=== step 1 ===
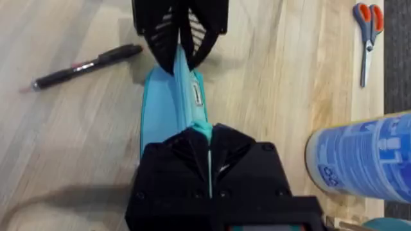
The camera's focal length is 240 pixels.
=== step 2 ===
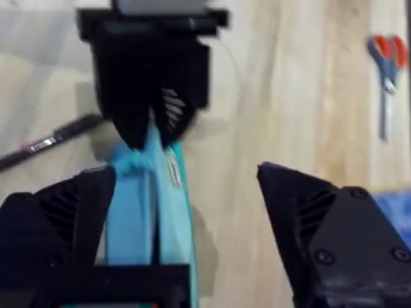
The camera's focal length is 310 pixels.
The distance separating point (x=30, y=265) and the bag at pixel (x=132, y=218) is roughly 7 in.
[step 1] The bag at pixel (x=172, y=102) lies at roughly 10 in from the camera.
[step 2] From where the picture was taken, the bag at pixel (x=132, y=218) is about 11 in away.
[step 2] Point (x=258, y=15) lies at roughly 19 in from the camera.
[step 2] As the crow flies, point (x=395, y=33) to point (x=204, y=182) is 19 in.
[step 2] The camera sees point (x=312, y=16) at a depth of 20 in.
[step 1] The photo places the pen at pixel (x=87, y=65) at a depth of 11 in.
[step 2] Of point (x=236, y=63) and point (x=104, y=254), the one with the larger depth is point (x=236, y=63).
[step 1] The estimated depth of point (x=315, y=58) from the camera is 17 in.
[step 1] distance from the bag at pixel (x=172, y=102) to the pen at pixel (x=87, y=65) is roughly 5 in
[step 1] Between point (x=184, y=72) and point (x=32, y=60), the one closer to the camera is point (x=184, y=72).
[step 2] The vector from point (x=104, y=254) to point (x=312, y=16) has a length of 19 in.
